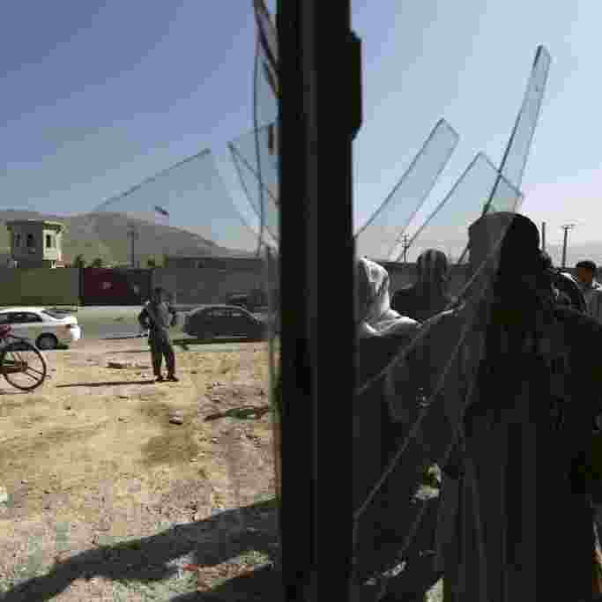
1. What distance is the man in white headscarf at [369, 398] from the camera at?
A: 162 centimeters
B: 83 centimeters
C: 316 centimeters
C
